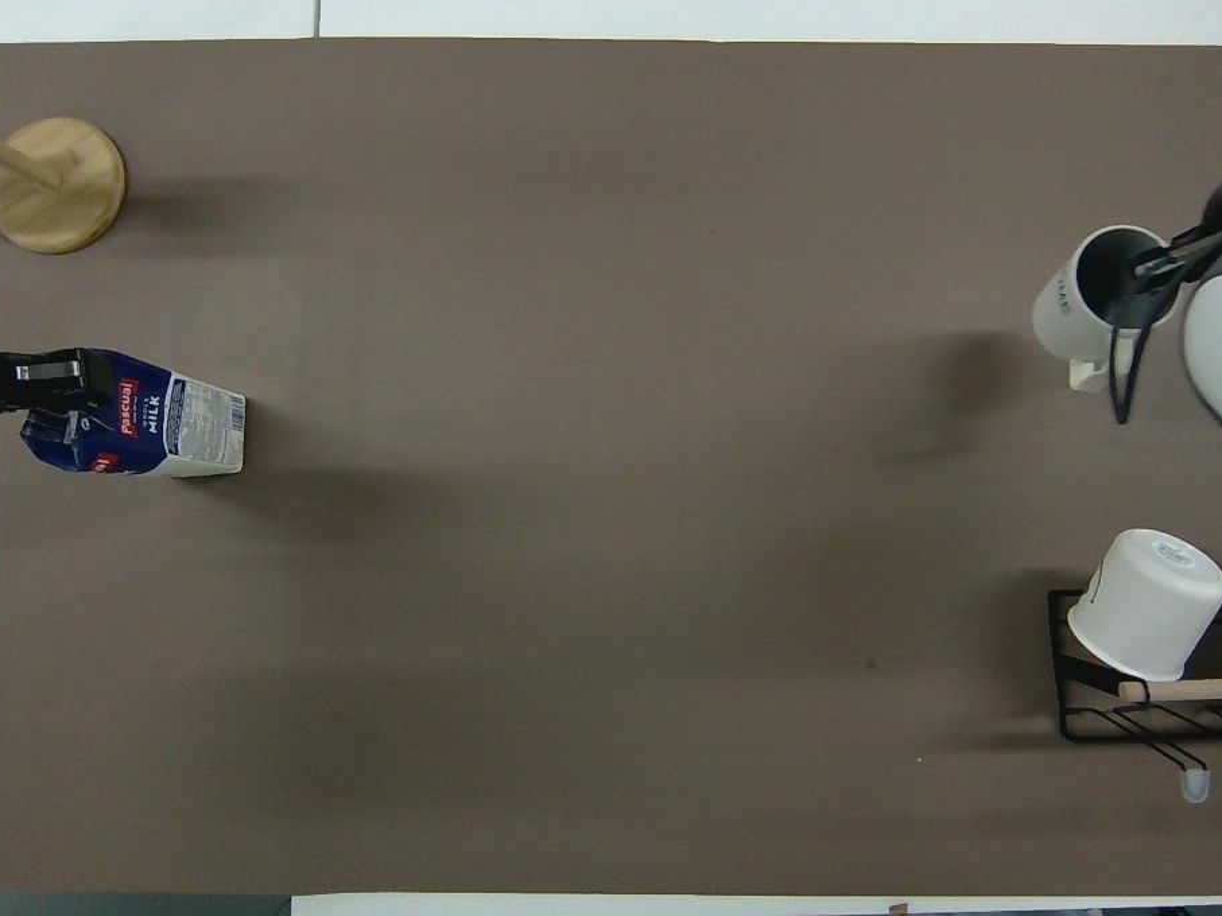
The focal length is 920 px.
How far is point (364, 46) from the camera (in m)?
0.89
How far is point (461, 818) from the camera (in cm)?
81.6
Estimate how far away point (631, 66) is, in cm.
89.0
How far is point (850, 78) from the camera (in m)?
0.89
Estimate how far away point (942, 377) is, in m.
0.86
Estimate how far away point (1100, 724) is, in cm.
82.1
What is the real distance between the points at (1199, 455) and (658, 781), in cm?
57.5
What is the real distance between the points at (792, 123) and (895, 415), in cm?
29.8
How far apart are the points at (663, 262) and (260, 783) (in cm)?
59.2
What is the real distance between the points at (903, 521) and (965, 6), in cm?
51.0
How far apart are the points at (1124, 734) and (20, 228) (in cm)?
112.0
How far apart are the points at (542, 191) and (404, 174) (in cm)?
13.3
